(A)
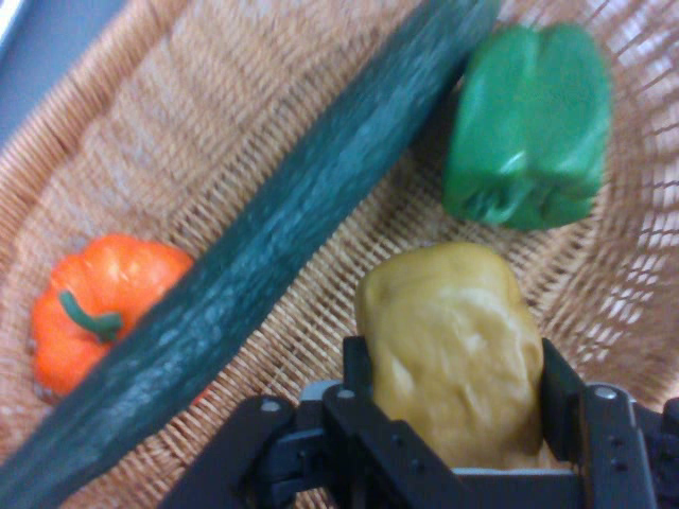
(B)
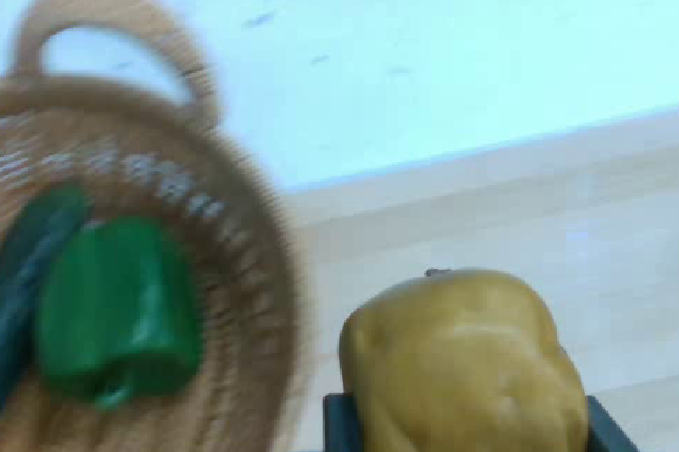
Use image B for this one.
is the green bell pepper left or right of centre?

left

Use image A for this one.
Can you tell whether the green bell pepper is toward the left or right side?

right

